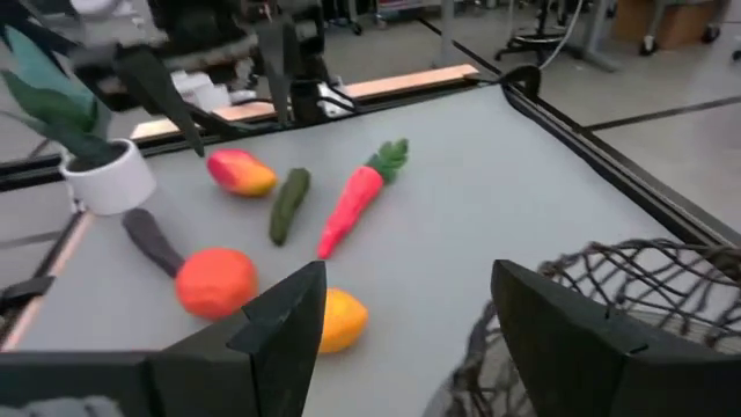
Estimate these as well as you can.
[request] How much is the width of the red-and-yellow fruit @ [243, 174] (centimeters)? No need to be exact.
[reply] Roughly 6 centimeters
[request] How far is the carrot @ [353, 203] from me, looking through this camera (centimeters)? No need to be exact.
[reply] Roughly 46 centimeters
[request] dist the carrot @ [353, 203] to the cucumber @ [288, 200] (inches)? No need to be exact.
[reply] Roughly 3 inches
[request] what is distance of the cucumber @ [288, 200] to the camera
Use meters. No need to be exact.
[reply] Roughly 0.48 meters
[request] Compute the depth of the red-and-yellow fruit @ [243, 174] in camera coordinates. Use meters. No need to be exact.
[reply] Roughly 0.51 meters
